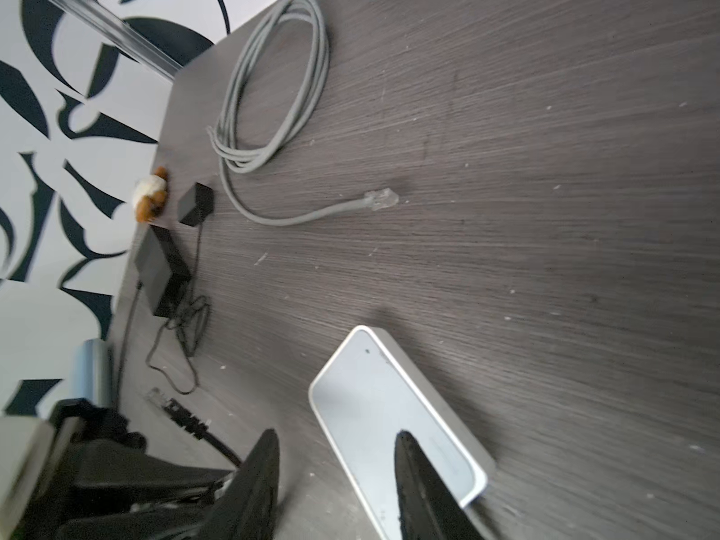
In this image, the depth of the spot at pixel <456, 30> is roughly 232 millimeters.
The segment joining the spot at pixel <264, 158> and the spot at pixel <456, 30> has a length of 204 millimeters.
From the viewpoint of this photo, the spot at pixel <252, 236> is 331 millimeters away.
